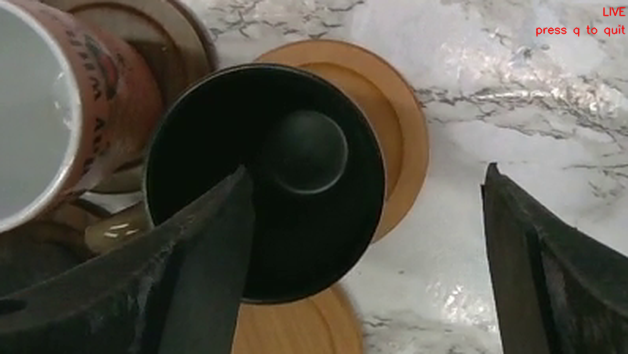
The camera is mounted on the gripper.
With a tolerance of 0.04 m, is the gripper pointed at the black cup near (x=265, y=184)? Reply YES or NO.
NO
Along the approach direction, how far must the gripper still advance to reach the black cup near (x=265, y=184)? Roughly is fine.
0.05 m
